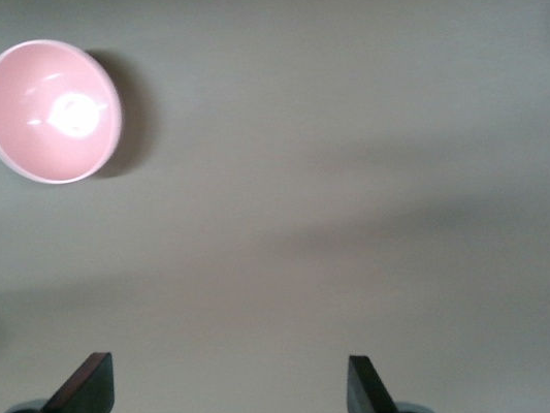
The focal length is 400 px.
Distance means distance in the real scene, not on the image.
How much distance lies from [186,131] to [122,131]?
0.236 feet

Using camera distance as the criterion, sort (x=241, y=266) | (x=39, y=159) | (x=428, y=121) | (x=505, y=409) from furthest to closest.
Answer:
(x=505, y=409) → (x=241, y=266) → (x=428, y=121) → (x=39, y=159)

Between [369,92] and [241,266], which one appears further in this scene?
[241,266]

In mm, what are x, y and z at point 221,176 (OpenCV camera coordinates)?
(-61, -34, 453)

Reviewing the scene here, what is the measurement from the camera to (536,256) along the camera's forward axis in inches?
18.76

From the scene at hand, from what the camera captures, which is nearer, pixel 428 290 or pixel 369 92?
pixel 369 92

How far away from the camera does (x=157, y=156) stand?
447 millimetres

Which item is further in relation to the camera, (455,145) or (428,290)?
(428,290)

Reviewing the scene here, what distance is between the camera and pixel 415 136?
445mm

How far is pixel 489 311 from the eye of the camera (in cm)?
49.2

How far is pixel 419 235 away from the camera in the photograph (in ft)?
1.541

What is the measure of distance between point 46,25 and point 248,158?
25.4 centimetres

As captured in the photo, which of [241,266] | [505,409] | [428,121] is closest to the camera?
[428,121]

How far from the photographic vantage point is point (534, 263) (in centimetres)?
47.8

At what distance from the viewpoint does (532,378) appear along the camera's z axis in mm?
513

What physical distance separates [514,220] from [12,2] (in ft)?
1.962

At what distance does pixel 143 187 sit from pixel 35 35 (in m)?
0.194

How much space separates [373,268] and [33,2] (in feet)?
1.550

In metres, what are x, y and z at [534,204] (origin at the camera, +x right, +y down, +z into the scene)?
(0.295, -0.002, 0.463)

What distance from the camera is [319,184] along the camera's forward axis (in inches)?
17.93

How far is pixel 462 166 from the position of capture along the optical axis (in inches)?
17.81

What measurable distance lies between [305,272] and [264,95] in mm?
208

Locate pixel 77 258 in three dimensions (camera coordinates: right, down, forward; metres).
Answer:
(-0.240, 0.063, 0.473)
